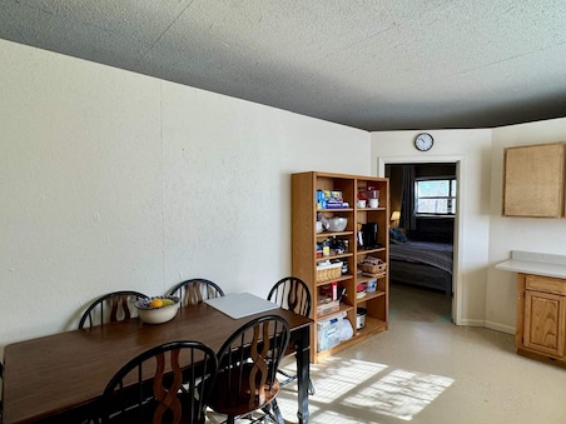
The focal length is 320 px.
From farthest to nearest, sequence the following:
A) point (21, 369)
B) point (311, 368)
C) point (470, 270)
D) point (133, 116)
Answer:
point (470, 270) → point (311, 368) → point (133, 116) → point (21, 369)

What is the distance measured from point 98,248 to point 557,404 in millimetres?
3463

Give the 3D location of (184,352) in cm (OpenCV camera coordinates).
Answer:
(-50, 74, 177)

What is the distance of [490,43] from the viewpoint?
6.91 ft

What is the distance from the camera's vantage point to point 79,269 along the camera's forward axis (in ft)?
7.41

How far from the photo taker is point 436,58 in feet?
7.80

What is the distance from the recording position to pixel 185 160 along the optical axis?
8.67ft

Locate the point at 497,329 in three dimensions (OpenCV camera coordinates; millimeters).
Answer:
(2530, 1383, 3470)

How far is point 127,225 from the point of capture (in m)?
2.40

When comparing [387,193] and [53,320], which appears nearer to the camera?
[53,320]

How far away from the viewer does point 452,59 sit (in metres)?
2.39

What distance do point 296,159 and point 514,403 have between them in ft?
8.99

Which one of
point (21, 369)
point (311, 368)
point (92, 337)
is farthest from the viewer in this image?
point (311, 368)

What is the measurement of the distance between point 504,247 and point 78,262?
400cm

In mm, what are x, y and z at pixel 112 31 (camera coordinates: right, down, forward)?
(-1080, -1165, 2281)

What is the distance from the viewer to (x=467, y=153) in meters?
3.61

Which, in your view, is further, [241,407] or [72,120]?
[72,120]

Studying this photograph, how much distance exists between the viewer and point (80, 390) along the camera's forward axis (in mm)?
1464

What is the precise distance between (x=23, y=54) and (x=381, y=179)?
303 centimetres

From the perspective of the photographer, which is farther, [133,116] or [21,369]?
[133,116]

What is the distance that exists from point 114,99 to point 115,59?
0.60m

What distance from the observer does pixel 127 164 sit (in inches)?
94.5

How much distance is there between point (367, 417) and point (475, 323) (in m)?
2.24
